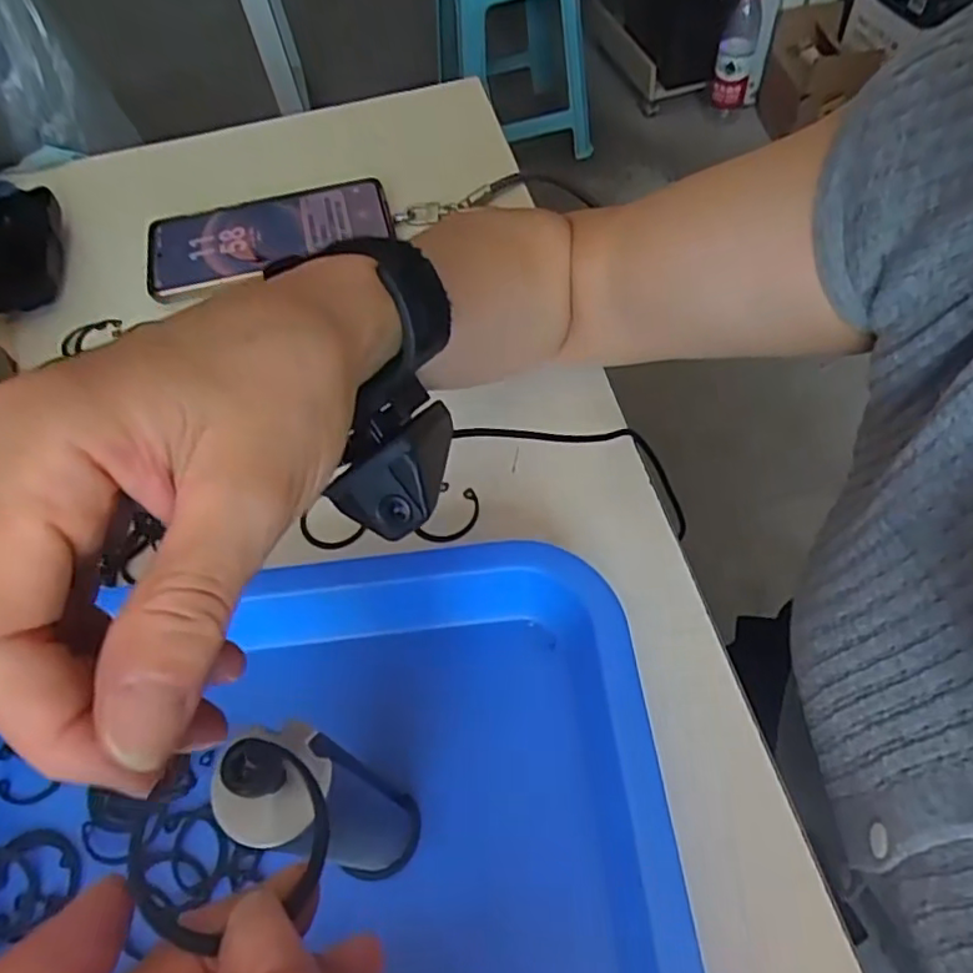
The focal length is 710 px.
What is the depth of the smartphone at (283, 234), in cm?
47.7
